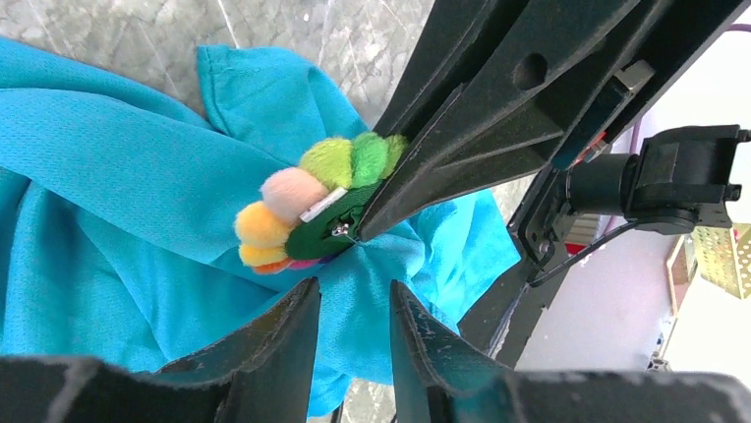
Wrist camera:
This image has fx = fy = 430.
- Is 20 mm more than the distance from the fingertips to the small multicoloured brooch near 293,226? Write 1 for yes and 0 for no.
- 0
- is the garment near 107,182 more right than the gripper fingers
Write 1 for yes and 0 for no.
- 0
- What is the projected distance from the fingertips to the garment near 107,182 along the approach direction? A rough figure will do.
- 0.03 m
